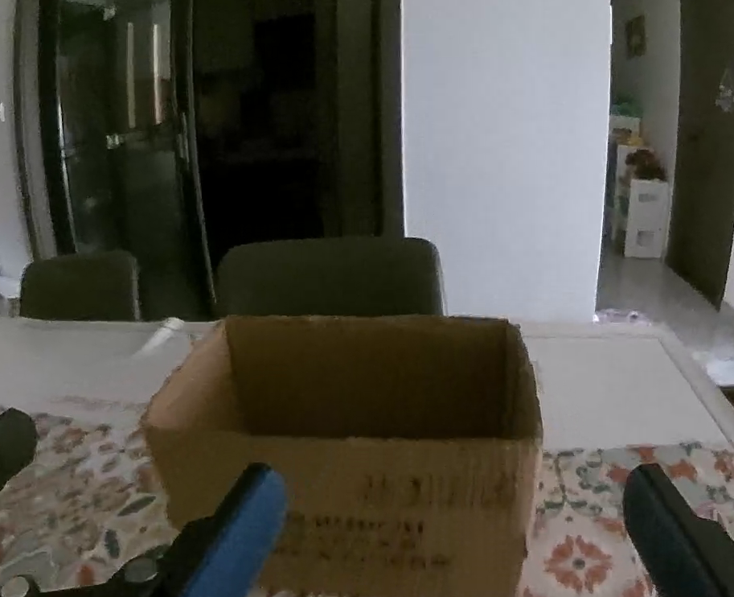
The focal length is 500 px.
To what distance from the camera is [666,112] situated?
2950 mm

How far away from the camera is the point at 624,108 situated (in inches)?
137.18

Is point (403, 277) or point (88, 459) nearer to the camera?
point (88, 459)

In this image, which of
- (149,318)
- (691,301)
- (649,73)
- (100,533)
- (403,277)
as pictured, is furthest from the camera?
(649,73)

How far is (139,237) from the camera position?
5.834 feet

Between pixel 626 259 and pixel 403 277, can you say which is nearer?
pixel 403 277

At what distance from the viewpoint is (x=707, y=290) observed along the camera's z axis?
251.8 centimetres

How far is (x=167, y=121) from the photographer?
1.586 metres

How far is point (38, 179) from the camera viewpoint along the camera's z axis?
167.3cm

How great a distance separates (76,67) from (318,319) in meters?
1.884

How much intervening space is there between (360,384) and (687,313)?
2649 millimetres

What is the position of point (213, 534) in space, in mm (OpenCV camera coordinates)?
(-32, 46, 87)

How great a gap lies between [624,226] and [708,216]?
763 millimetres

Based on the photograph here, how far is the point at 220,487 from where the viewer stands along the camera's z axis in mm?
271

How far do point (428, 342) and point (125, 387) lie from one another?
45.9cm

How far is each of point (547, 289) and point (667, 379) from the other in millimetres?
971

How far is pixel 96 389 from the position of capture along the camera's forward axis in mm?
615

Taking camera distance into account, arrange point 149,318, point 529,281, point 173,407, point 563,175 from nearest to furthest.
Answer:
point 173,407, point 563,175, point 529,281, point 149,318

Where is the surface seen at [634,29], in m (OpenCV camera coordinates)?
(2.127, -2.335, 3.285)

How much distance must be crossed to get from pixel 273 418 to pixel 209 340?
0.098 metres

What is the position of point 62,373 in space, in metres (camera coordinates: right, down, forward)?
(-0.481, 0.105, 0.661)

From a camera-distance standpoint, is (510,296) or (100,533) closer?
(100,533)

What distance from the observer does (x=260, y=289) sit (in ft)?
2.609
